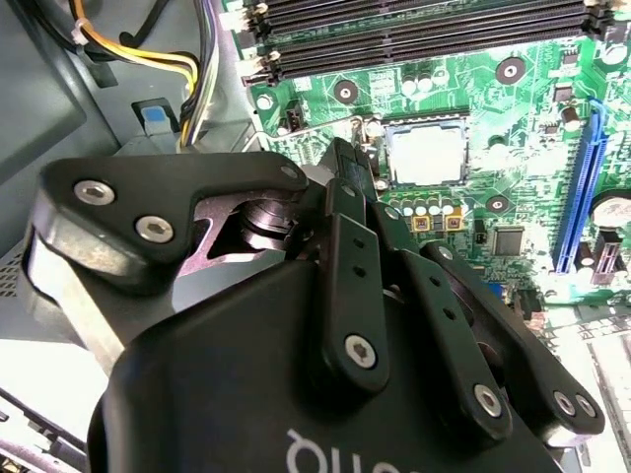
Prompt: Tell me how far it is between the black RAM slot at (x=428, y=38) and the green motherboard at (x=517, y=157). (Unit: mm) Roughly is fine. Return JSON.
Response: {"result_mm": 78}

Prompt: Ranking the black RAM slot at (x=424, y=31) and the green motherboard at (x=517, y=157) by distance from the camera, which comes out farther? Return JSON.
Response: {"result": "green motherboard"}

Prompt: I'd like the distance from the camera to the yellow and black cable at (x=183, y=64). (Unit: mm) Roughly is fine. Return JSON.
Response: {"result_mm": 170}

